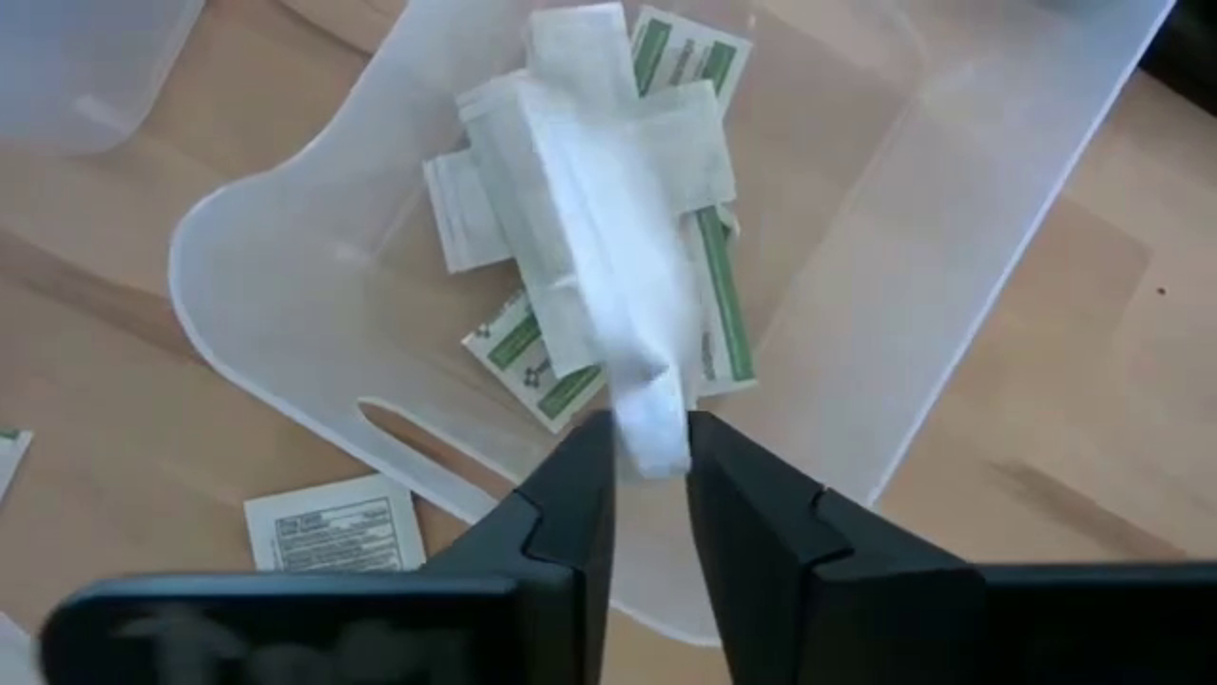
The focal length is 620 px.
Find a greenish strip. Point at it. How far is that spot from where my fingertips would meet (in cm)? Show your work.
Where the fingertips would meet: at (665, 443), depth ≈ 10.9 cm
Greenish strip: at (708, 215), depth ≈ 18.1 cm
Ahead = object depth - fingertip depth = 18.1 - 10.9 = 7.2 cm
Right of the fingertips ≈ 2.0 cm
Down from the fingertips ≈ -5.4 cm
Total distance = sqrt(ahead^2 + right^2 + down^2) = sqrt(7.2^2 + 2.0^2 + (-5.4)^2) = 9.2 cm
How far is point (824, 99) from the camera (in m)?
0.20
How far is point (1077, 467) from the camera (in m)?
0.21
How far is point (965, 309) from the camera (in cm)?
20.7
